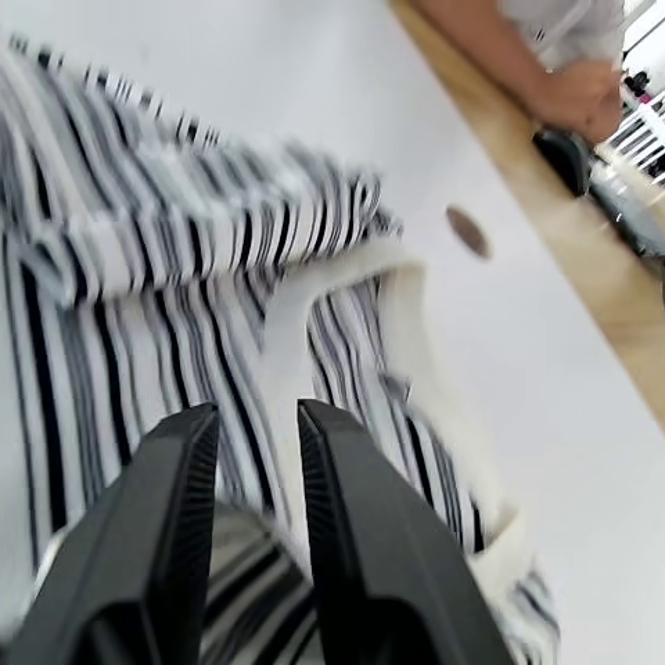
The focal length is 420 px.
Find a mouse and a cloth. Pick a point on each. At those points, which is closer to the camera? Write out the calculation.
Mouse: pixel (563, 148), depth ~ 50.0 cm
Cloth: pixel (71, 266), depth ~ 12.1 cm
Comparison: 12.1 < 50.0
Closer: cloth
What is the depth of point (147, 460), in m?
0.073
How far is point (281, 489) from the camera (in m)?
0.133
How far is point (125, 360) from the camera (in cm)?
12.7
